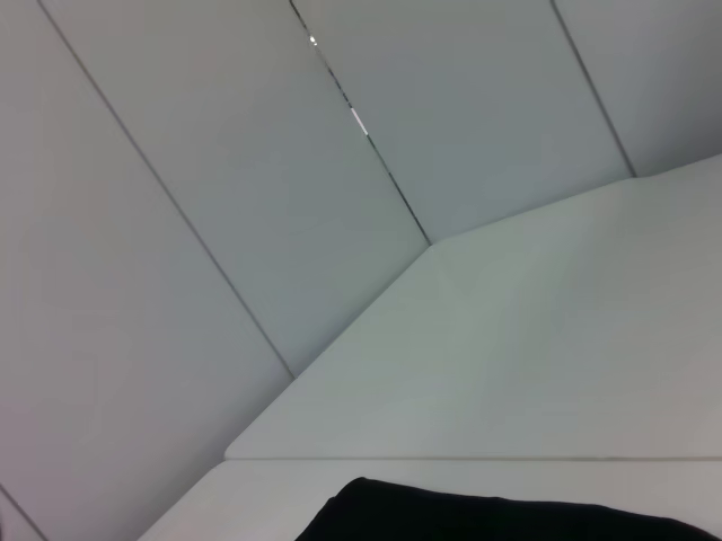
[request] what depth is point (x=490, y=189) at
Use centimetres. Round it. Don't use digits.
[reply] one hundred thirteen centimetres
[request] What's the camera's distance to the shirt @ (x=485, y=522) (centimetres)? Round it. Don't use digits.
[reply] fifty centimetres
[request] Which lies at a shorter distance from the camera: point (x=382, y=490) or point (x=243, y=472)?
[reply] point (x=382, y=490)
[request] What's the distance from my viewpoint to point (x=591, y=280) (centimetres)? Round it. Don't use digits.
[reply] seventy-seven centimetres
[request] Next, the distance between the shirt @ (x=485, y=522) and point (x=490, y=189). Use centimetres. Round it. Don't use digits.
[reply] seventy-two centimetres
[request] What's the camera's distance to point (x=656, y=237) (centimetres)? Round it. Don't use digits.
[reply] seventy-seven centimetres
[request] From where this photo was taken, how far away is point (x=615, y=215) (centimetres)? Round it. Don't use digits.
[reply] ninety centimetres
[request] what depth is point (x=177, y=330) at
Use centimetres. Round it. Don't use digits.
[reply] ninety-four centimetres
